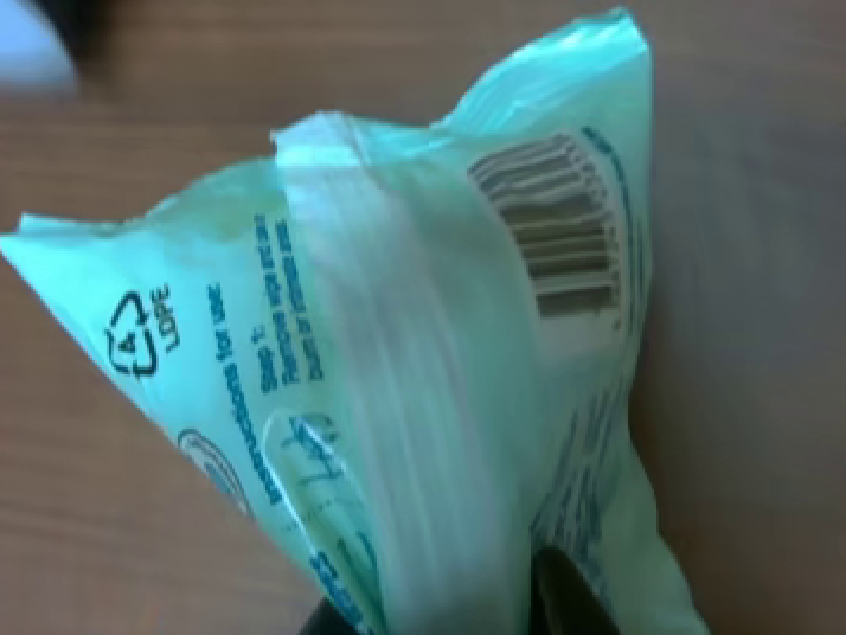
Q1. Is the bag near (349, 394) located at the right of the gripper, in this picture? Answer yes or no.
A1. No.

